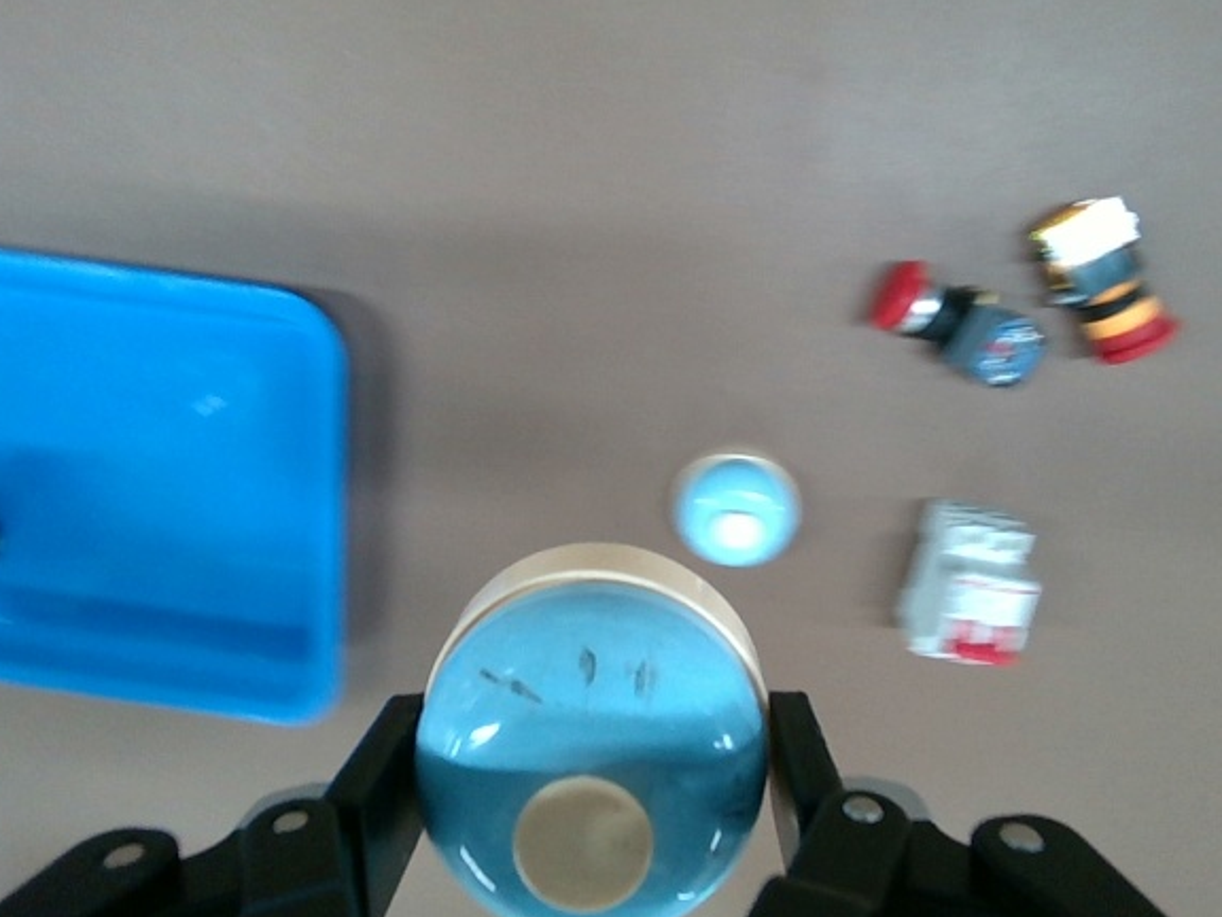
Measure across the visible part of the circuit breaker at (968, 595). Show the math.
Actual span ≈ 7.9 cm
Edges: (951, 659), (992, 512)
Span in pixels = √((992 - 951)² + (659 - 512)²) = 153 px
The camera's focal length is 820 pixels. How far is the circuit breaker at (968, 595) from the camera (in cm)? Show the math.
Depth = focal length · actual span / span in pixels = 820 · 7.9 / 153 = 42.3 cm
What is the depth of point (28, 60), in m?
0.43
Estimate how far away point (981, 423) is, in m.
0.44
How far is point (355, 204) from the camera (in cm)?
43.4
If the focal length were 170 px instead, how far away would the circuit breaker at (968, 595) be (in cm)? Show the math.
Depth = focal length · actual span / span in pixels = 170 · 7.9 / 153 = 8.8 cm
